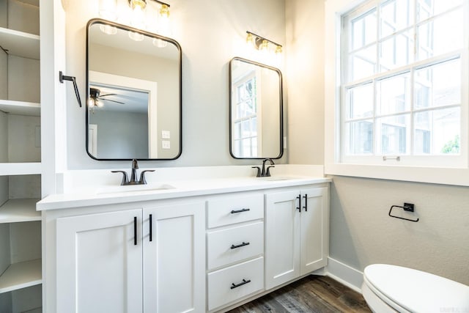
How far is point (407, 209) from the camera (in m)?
1.376
